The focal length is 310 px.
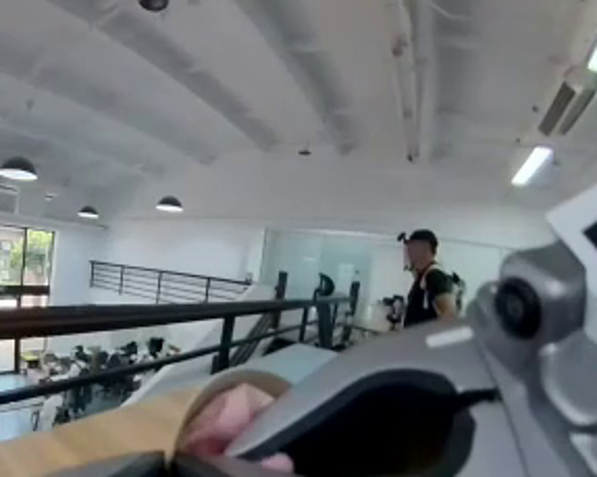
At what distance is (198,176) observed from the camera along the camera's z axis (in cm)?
691.8

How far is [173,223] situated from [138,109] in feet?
9.27

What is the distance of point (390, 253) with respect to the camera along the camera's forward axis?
6462 millimetres

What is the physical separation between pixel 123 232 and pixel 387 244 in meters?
6.01

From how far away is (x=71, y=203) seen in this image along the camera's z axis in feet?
20.82

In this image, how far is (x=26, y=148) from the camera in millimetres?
4876

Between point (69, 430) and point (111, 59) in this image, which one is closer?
point (69, 430)

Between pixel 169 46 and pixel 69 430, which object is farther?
pixel 169 46

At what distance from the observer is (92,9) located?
2.62 metres

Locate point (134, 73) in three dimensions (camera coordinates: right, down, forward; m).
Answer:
(-2.102, -2.458, 3.915)

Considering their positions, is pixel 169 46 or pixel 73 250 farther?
pixel 73 250

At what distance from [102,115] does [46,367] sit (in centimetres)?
631.1

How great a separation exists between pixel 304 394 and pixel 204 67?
15.728ft

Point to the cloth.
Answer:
(217, 425)

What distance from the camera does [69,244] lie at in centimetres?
630.1

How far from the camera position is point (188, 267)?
6.78 meters

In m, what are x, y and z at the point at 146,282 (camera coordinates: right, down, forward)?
(-3.475, 0.973, 6.713)

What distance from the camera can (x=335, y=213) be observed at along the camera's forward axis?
640.9cm
